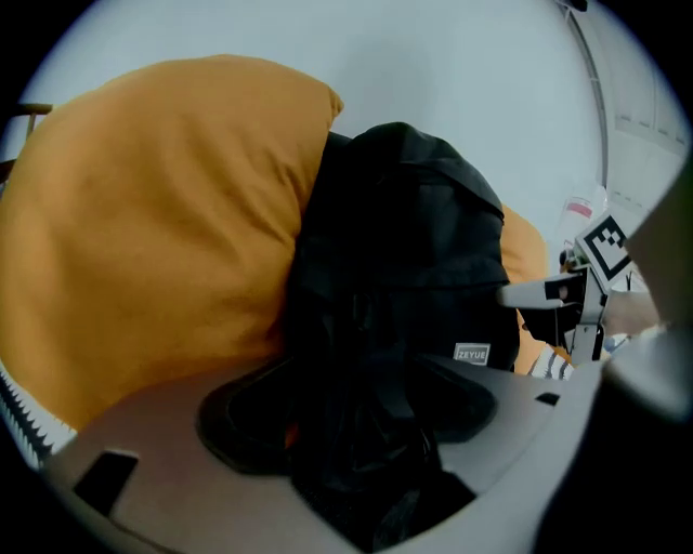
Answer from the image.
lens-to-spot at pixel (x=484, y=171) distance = 0.30 m.
